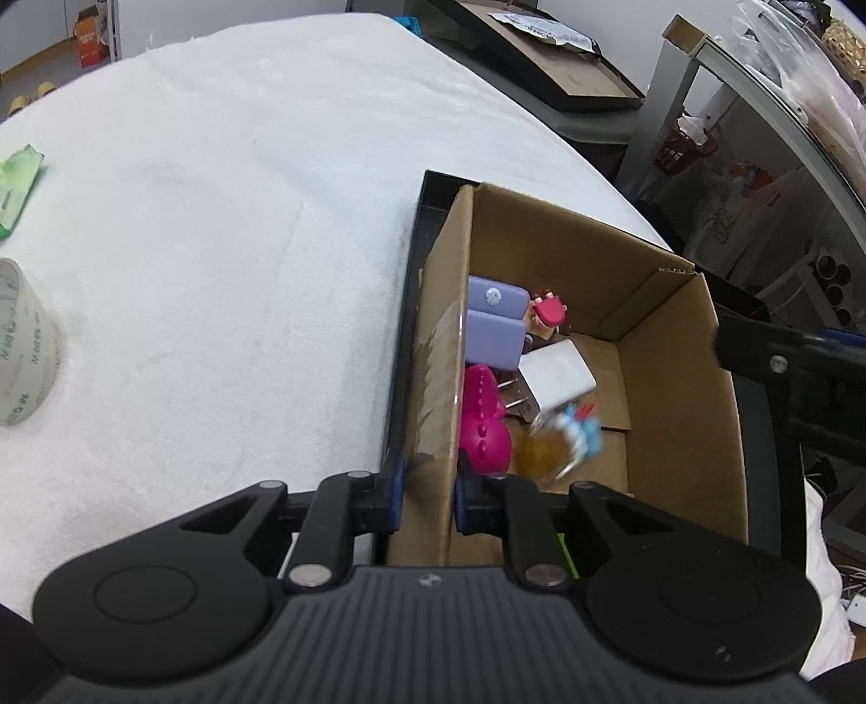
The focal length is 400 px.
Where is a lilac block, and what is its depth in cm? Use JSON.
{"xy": [494, 340], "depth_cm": 19.4}
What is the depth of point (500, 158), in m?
0.344
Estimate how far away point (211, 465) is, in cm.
17.1
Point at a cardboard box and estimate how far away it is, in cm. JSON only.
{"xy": [642, 316], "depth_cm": 23.7}
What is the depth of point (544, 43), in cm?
58.5
